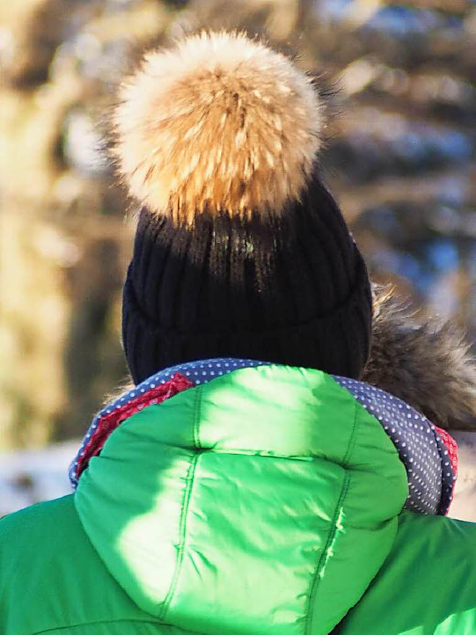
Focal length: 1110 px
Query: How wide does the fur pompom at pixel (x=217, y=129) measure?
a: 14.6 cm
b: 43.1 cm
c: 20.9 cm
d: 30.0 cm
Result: a: 14.6 cm
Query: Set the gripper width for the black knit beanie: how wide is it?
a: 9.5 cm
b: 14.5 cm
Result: b: 14.5 cm
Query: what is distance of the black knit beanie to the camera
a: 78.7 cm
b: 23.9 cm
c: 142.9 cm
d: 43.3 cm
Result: a: 78.7 cm
